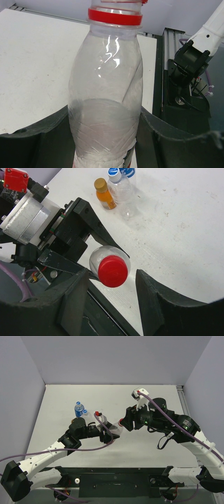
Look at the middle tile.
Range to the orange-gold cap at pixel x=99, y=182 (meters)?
0.483 m or so.
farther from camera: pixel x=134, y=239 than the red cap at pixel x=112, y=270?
yep
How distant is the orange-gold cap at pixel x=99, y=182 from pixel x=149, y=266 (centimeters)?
Straight line: 31.3 cm.
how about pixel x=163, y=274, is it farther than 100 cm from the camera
nope
